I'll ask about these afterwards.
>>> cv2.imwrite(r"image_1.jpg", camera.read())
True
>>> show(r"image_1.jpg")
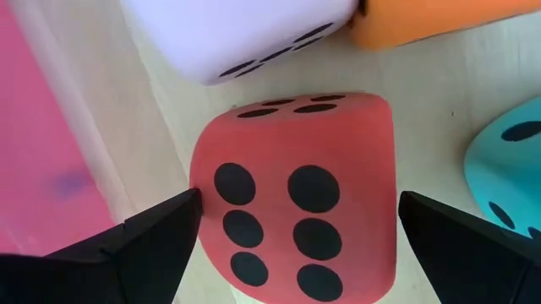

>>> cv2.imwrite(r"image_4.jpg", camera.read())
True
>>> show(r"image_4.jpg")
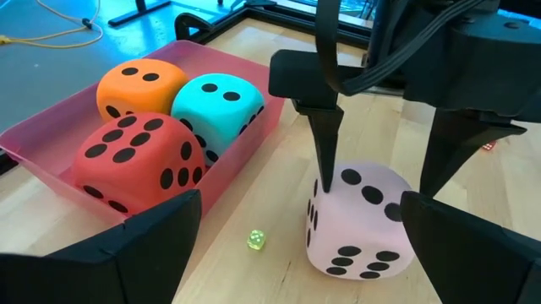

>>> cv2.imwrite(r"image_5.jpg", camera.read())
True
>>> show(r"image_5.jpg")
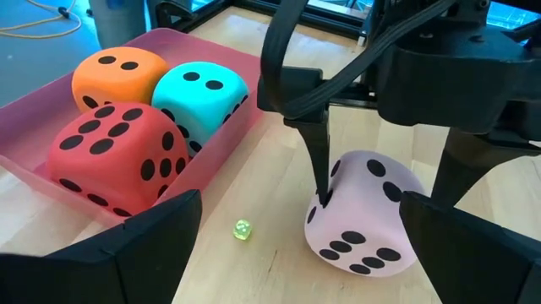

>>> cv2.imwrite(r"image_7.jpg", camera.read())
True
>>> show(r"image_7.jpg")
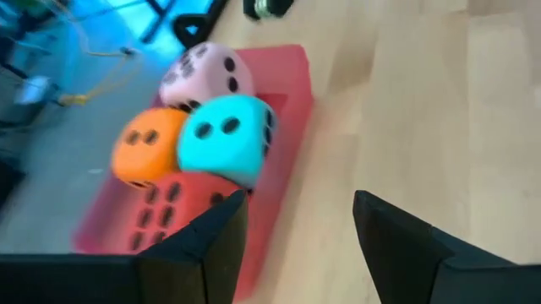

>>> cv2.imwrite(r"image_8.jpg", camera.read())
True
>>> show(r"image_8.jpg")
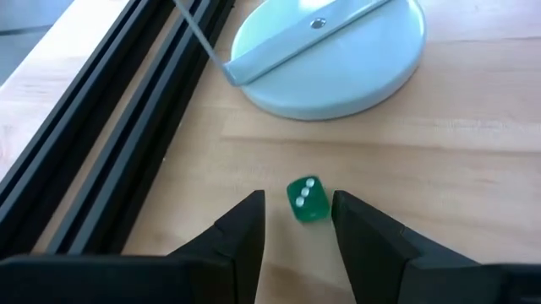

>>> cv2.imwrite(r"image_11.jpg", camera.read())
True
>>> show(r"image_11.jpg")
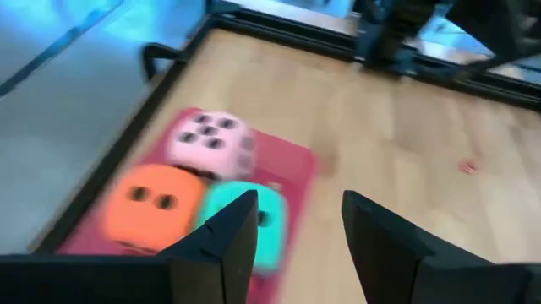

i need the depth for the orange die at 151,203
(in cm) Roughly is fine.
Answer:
~25 centimeters
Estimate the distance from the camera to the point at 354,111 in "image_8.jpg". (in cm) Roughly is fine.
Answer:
~12 centimeters
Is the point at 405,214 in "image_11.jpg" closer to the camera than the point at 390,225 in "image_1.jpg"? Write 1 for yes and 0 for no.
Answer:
0
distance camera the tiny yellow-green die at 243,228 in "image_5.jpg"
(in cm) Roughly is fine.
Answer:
~26 centimeters
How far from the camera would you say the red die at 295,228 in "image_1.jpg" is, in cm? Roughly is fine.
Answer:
~10 centimeters
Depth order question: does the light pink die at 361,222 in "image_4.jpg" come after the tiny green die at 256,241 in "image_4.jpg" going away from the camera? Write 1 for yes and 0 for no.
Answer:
0
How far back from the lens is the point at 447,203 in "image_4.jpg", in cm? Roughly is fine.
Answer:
~31 centimeters
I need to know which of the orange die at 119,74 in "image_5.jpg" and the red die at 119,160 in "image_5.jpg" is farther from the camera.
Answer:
the orange die
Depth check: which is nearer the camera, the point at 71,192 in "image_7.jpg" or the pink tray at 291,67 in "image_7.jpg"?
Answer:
the pink tray at 291,67 in "image_7.jpg"
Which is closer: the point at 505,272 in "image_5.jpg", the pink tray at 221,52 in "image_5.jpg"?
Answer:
the point at 505,272 in "image_5.jpg"
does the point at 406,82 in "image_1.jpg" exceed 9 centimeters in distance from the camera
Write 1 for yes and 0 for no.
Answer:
1
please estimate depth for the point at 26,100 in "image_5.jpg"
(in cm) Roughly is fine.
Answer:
~27 centimeters
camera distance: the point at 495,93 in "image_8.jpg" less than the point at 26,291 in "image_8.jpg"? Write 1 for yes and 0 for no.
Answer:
0
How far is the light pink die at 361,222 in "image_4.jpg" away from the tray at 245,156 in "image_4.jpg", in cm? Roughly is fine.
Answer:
~16 centimeters
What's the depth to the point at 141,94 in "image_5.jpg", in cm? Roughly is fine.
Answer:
~27 centimeters
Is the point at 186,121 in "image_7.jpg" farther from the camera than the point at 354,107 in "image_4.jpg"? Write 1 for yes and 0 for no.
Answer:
0
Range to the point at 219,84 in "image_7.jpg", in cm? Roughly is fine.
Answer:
~28 centimeters
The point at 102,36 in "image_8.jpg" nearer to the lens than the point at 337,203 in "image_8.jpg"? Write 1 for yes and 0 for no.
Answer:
0
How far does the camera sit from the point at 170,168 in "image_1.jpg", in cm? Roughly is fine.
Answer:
~20 centimeters
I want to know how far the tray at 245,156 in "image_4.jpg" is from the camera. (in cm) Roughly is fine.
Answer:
~32 centimeters
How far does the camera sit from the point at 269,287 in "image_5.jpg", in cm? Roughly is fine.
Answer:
~23 centimeters
